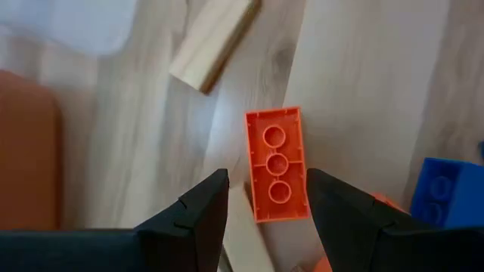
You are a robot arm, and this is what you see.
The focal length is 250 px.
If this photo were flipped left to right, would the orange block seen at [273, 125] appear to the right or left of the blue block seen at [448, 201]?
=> right
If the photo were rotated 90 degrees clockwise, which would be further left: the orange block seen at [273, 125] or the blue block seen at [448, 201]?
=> the blue block
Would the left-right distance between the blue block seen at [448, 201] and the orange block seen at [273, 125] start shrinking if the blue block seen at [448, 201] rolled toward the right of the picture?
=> no
